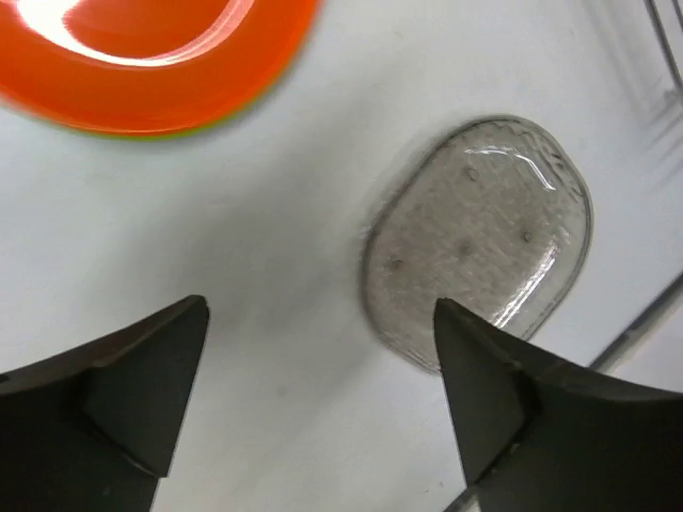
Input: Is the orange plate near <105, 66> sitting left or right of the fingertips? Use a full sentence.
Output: Relative to my fingers, the orange plate near <105, 66> is on my left.
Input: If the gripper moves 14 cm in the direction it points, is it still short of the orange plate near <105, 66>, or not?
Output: No.
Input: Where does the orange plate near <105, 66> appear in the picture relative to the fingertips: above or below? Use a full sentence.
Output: The orange plate near <105, 66> appears above the fingertips in the picture.
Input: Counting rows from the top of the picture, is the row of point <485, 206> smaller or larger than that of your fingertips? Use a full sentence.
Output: The row number is smaller for point <485, 206>.
